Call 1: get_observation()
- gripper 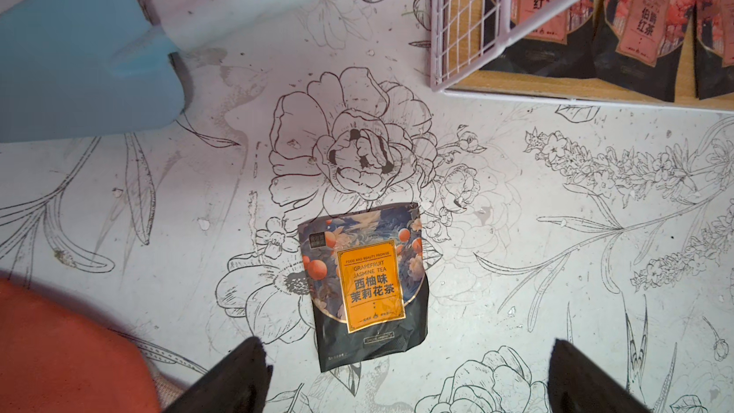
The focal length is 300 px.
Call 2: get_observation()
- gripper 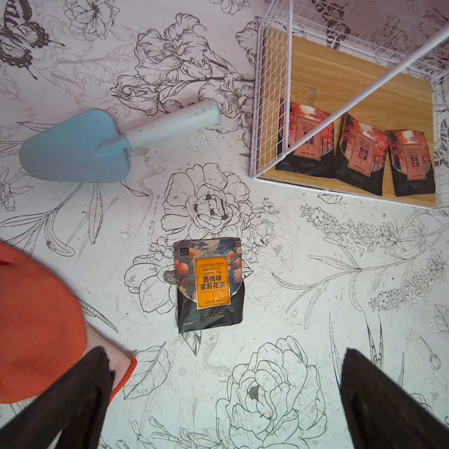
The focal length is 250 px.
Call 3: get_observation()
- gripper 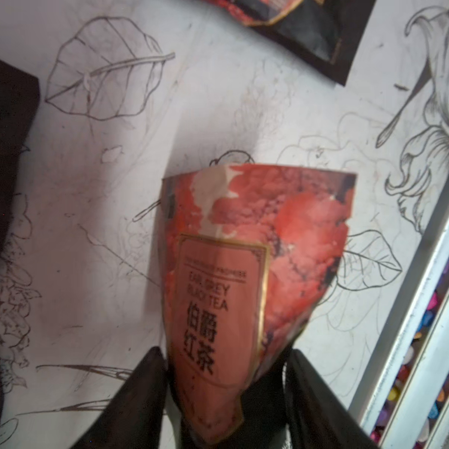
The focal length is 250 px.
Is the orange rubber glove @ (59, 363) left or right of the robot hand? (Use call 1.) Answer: Pretty sure it's left.
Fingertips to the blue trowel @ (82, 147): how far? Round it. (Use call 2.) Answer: It measures 25 cm.
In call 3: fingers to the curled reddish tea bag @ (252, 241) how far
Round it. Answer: My estimate: 5 cm.
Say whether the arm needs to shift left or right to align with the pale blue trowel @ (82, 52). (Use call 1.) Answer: Hmm, left.
